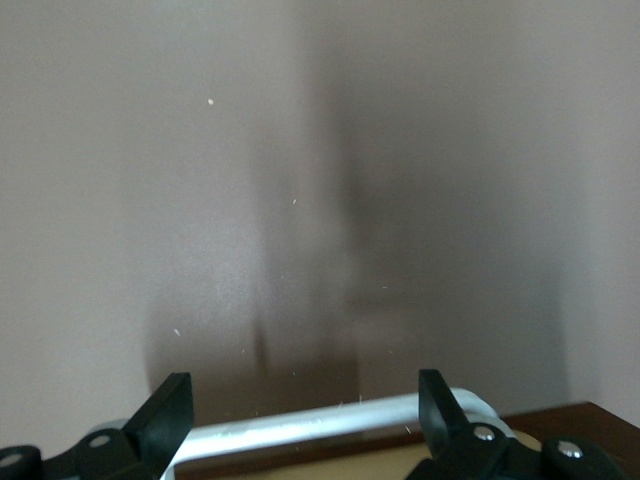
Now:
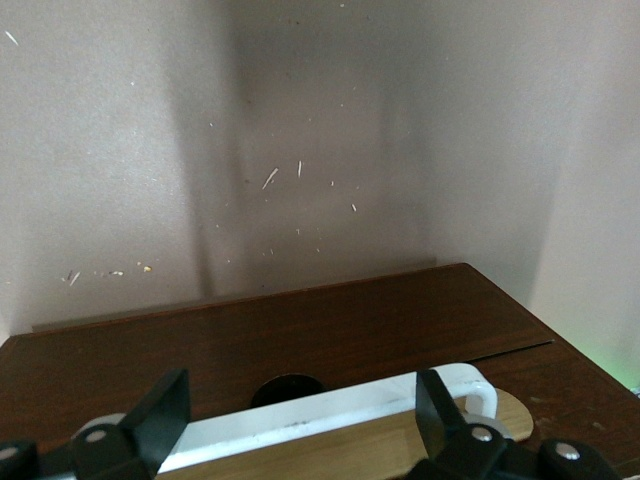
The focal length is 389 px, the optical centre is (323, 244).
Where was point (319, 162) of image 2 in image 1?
[377, 396]
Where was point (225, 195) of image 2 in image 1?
hidden
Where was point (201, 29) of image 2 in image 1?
[289, 313]
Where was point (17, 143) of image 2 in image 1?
hidden
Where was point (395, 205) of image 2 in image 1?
hidden
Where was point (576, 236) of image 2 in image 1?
out of view
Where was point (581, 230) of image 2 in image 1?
out of view
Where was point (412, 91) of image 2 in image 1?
[447, 338]
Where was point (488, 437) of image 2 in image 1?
on the gripper
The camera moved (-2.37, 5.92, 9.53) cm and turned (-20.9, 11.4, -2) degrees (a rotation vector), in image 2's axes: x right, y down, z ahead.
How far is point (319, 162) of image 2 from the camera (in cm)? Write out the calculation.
In image 1: (377, 396)
Lens distortion: small
Corrected for the turn = (377, 396) rotated by (20.9, -11.4, 2) degrees = (295, 246)
Parallax in y = 246 - 162 = 84 px
Pixels from centre = 246 - 244 = 2 px
Depth = (focal length * move down - pixels from centre * move ahead) / parallax = (389 * 5.92 - 2 * 9.53) / 84 = (2302.88 - 19.06) / 84 = 2283.82 / 84 = 27.2 cm
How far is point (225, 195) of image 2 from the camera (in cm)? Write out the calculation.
In image 1: hidden, so can't triangulate
Depth ~ 25.8 cm
